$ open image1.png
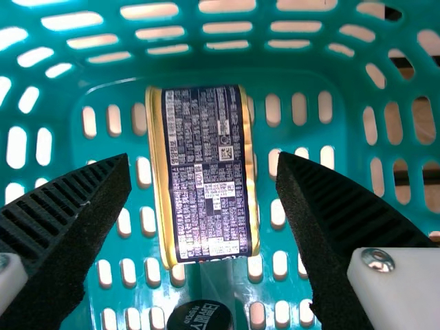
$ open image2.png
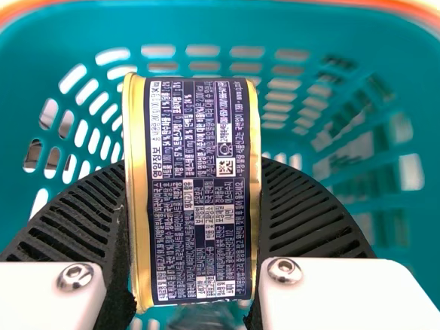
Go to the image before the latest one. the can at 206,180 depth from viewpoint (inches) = 5.6
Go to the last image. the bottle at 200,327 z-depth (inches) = 9.6
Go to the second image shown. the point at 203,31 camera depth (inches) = 7.9
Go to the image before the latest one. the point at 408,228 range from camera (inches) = 3.2
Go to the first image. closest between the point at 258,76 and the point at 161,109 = point at 161,109
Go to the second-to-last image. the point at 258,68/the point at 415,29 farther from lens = point at 258,68
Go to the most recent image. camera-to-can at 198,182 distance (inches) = 4.2
